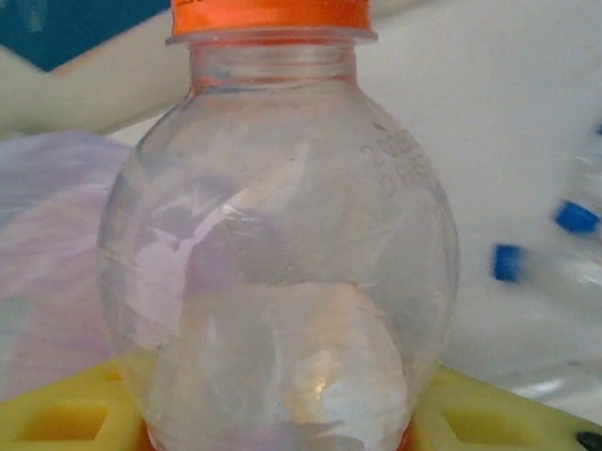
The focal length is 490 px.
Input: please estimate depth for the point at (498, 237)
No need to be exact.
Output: Approx. 44 cm.
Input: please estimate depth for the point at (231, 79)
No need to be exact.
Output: Approx. 7 cm.
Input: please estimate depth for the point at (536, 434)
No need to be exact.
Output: Approx. 7 cm.
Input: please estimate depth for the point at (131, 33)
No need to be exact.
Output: Approx. 58 cm.
